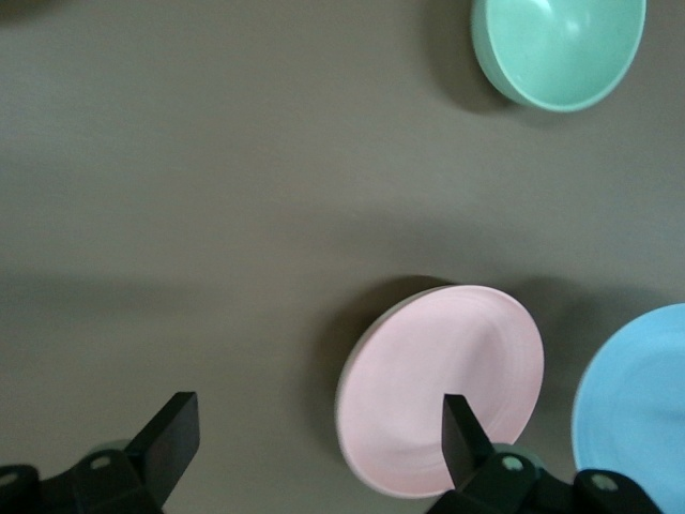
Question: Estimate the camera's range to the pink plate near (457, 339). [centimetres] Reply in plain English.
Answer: The camera is separated from the pink plate near (457, 339) by 36.3cm.

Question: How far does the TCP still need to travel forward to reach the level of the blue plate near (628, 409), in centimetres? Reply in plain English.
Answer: The gripper's remaining advance to be level with the blue plate near (628, 409) is 20.9cm.

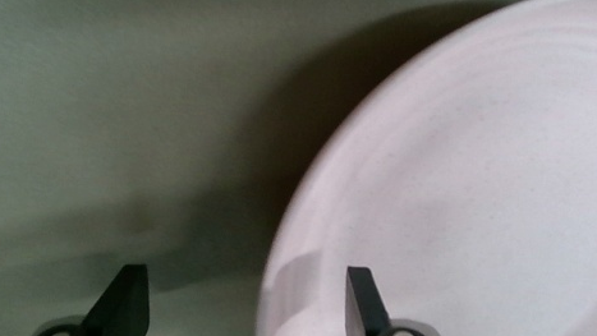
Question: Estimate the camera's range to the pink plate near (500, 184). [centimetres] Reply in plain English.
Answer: The camera is separated from the pink plate by 17.6cm.

